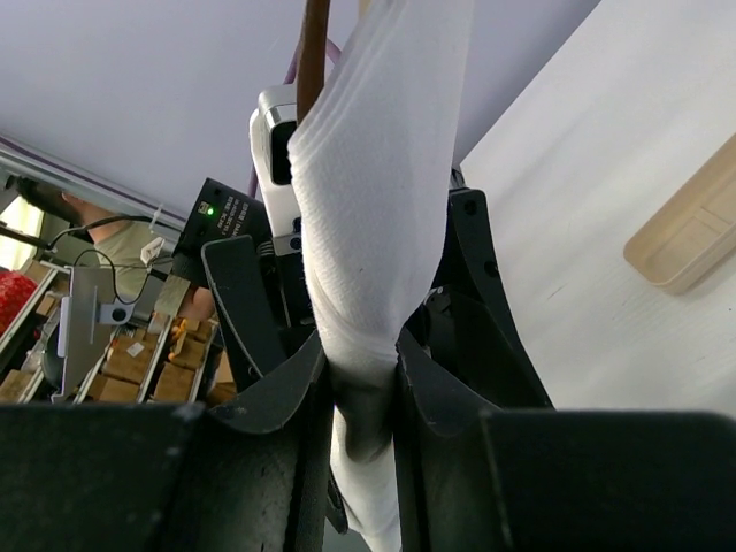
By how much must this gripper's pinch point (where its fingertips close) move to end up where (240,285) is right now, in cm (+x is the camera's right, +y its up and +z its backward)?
(-5.1, 1.4, -4.0)

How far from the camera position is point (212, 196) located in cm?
26.5

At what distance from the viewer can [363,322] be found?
10.6 centimetres

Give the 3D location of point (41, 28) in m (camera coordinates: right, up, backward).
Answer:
(-0.384, 0.290, -0.523)

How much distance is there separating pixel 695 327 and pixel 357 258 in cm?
27.0

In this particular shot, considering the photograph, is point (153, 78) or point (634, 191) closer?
point (634, 191)

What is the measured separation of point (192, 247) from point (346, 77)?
199mm

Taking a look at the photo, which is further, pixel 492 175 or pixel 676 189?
pixel 492 175

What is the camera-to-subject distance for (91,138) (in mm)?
616

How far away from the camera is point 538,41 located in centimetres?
55.1

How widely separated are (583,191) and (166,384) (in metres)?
3.109

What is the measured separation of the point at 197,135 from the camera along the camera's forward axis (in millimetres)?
615

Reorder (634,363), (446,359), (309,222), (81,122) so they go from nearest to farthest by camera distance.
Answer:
(309,222) → (446,359) → (634,363) → (81,122)

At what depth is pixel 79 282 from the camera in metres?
0.626

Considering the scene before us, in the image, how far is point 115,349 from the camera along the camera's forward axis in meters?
2.934

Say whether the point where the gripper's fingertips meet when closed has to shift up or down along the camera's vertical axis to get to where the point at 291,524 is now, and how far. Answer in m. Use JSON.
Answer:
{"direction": "down", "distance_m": 0.017}

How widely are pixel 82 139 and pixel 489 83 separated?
55.9cm

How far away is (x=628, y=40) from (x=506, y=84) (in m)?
0.179

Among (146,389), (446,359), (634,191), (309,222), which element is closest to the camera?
(309,222)

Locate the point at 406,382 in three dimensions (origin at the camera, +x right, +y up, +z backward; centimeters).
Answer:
(0.8, -2.2, -9.3)

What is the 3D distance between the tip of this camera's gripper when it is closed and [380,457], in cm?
4.2

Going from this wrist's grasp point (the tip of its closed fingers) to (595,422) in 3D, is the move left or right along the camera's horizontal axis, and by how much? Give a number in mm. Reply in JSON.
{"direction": "right", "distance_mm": 19}

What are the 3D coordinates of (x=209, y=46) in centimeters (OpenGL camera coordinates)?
(-19.3, 27.6, -53.9)

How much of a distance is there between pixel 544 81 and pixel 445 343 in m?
0.421

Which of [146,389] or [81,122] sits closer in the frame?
[81,122]

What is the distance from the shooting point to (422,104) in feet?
0.318

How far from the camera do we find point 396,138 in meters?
0.095
